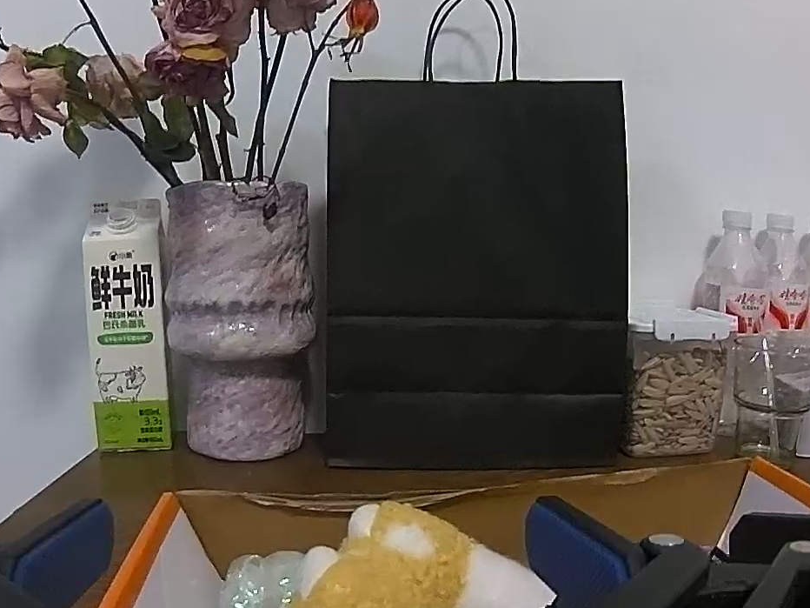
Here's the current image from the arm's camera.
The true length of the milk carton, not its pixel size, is 23.3 cm.
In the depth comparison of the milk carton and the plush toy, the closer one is the plush toy.
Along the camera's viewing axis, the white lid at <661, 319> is 51.8 cm out.
